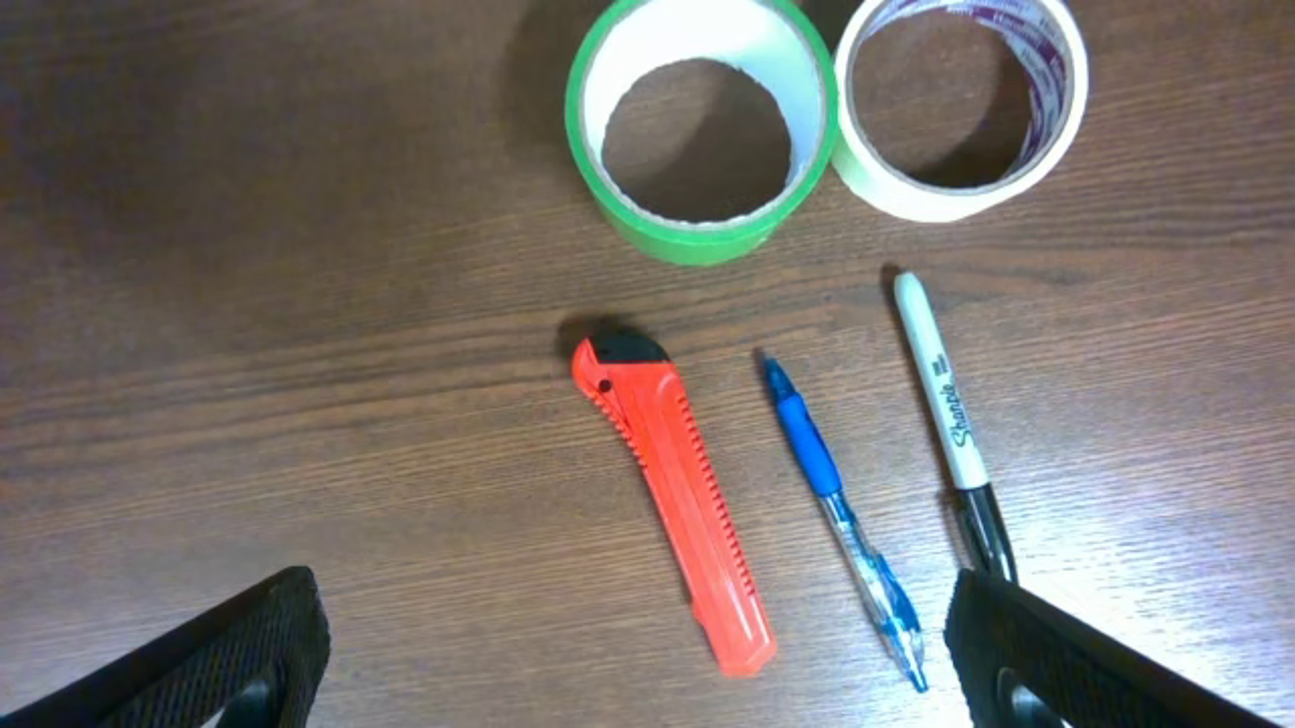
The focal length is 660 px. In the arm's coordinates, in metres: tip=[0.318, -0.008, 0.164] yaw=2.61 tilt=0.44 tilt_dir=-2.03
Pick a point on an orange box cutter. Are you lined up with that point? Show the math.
Orange box cutter: at (628, 375)
Spot straight below the gripper: (658, 457)
Offset right in the picture: about -0.012 m
Offset up in the picture: about 0.031 m
Picture right, in the arm's axes = (cos(yaw), sin(yaw)) = (cos(2.61), sin(2.61)) = (-0.862, 0.507)
Picture up, in the arm's axes = (-sin(yaw), cos(yaw)) = (-0.507, -0.862)
Move = offset right * picture right + offset up * picture up = -0.012 * (-0.862, 0.507) + 0.031 * (-0.507, -0.862) = (-0.005, -0.033) m
Target = tip + move = (0.318, -0.008) + (-0.005, -0.033) = (0.313, -0.041) m
Distance to move = sqrt((-0.005)^2 + (-0.033)^2) = 0.033 m
Lined up (within 0.02 m)? 0.033 >= 0.02, so no
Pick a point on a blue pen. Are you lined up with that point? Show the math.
Blue pen: at (887, 603)
Spot straight below the gripper: (658, 457)
Offset right in the picture: about 0.090 m
Offset up in the picture: about -0.058 m
Picture right, in the arm's axes = (cos(yaw), sin(yaw)) = (cos(2.61), sin(2.61)) = (-0.862, 0.507)
Picture up, in the arm's axes = (-sin(yaw), cos(yaw)) = (-0.507, -0.862)
Move = offset right * picture right + offset up * picture up = 0.090 * (-0.862, 0.507) + (-0.058) * (-0.507, -0.862) = (-0.048, 0.096) m
Target = tip + move = (0.318, -0.008) + (-0.048, 0.096) = (0.270, 0.088) m
Distance to move = sqrt((-0.048)^2 + 0.096^2) = 0.107 m
Lined up (within 0.02 m)? 0.107 >= 0.02, so no
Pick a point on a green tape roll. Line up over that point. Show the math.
Green tape roll: at (753, 33)
Spot straight below the gripper: (658, 457)
Offset right in the picture: about 0.034 m
Offset up in the picture: about 0.152 m
Picture right, in the arm's axes = (cos(yaw), sin(yaw)) = (cos(2.61), sin(2.61)) = (-0.862, 0.507)
Picture up, in the arm's axes = (-sin(yaw), cos(yaw)) = (-0.507, -0.862)
Move = offset right * picture right + offset up * picture up = 0.034 * (-0.862, 0.507) + 0.152 * (-0.507, -0.862) = (-0.106, -0.114) m
Target = tip + move = (0.318, -0.008) + (-0.106, -0.114) = (0.212, -0.122) m
Distance to move = sqrt((-0.106)^2 + (-0.114)^2) = 0.156 m
Already lined up (within 0.02 m)? 0.156 >= 0.02, so no
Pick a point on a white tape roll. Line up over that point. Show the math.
White tape roll: at (1055, 94)
Spot straight below the gripper: (658, 457)
Offset right in the picture: about 0.146 m
Offset up in the picture: about 0.136 m
Picture right, in the arm's axes = (cos(yaw), sin(yaw)) = (cos(2.61), sin(2.61)) = (-0.862, 0.507)
Picture up, in the arm's axes = (-sin(yaw), cos(yaw)) = (-0.507, -0.862)
Move = offset right * picture right + offset up * picture up = 0.146 * (-0.862, 0.507) + 0.136 * (-0.507, -0.862) = (-0.195, -0.043) m
Target = tip + move = (0.318, -0.008) + (-0.195, -0.043) = (0.123, -0.051) m
Distance to move = sqrt((-0.195)^2 + (-0.043)^2) = 0.200 m
Already lined up (within 0.02 m)? 0.200 >= 0.02, so no
